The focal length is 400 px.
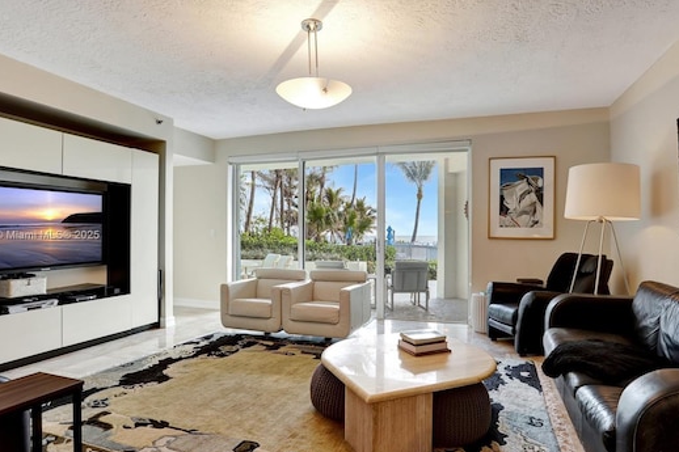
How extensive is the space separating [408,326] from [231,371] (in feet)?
7.88

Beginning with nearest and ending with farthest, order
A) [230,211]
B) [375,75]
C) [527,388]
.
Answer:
[527,388]
[375,75]
[230,211]

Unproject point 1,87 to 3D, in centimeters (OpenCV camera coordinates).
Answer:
(-276, -113, 337)

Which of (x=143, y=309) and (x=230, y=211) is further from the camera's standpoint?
(x=230, y=211)

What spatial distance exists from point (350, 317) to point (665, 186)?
114 inches

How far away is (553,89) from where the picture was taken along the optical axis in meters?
3.98

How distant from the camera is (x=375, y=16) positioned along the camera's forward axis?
8.70 feet

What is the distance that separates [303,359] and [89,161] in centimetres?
288

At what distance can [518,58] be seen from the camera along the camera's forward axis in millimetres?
3268

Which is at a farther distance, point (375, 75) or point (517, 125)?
point (517, 125)

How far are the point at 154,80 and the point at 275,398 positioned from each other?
3121mm

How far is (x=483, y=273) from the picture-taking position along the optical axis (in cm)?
489

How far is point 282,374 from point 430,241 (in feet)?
9.29

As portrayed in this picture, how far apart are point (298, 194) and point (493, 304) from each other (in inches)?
123

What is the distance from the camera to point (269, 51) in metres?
3.18

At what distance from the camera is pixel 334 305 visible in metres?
4.00

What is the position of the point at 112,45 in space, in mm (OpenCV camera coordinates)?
(-1751, -1392, 3151)

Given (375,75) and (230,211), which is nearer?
(375,75)

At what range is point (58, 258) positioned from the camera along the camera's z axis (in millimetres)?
3901

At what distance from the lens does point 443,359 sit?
2302 mm

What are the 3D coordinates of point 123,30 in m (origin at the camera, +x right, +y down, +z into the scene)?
(-1.54, -1.40, 2.93)

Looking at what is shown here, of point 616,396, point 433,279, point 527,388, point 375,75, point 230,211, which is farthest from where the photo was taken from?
point 230,211

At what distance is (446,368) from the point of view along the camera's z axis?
214 centimetres
